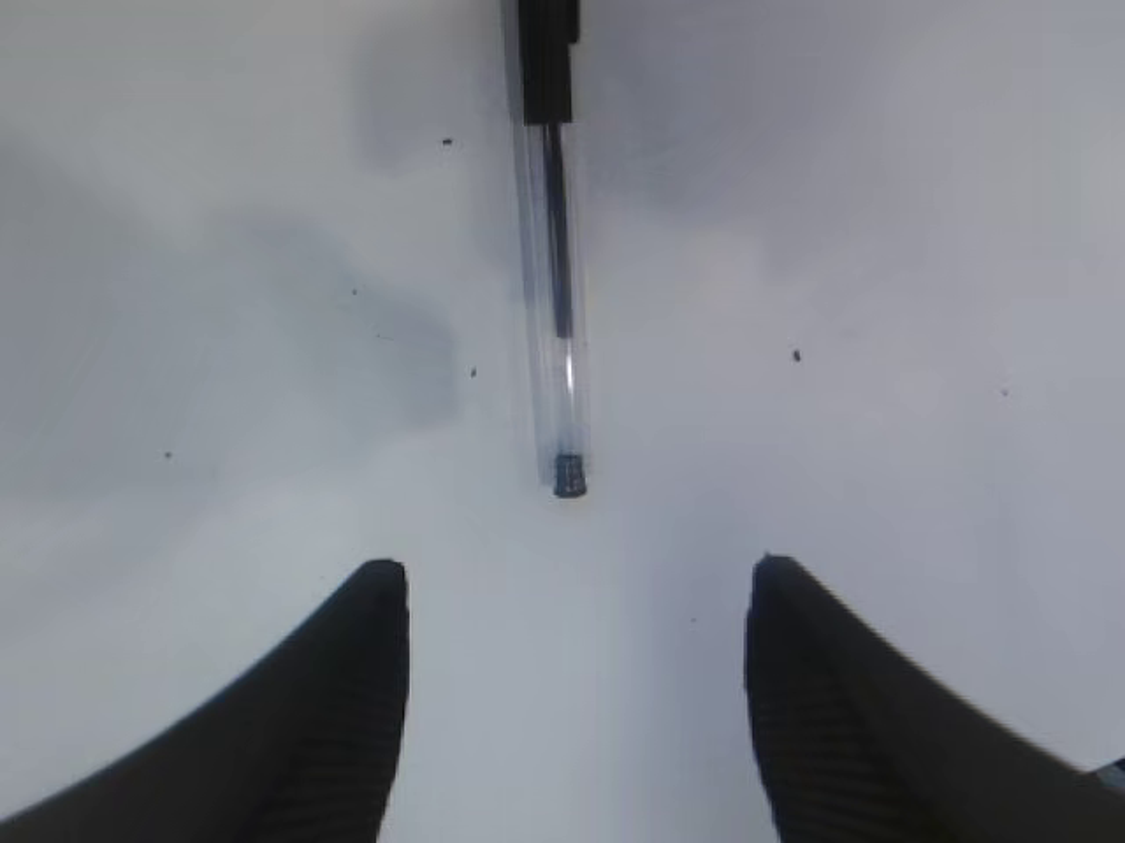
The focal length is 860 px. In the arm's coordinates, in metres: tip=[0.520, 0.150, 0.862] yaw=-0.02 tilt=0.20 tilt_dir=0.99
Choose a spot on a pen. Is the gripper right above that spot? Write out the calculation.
Pen: at (540, 69)
Spot straight below the gripper: (535, 457)
Error right in the image ≈ 0.000 m
Error up in the image ≈ 0.086 m
Image right, in the arm's axes = (cos(yaw), sin(yaw)) = (cos(-0.02), sin(-0.02)) = (1.000, -0.020)
Image up, in the arm's axes = (-sin(yaw), cos(yaw)) = (0.020, 1.000)
Move = error right × image right + error up × image up = 0.000 × (1.000, -0.020) + 0.086 × (0.020, 1.000) = (0.002, 0.086) m
Target = tip + move = (0.520, 0.150) + (0.002, 0.086) = (0.522, 0.236) m
Length of the move = √(0.002² + 0.086²) = 0.086 m
Lined up (within 0.02 m)? 0.086 ≥ 0.02, so no
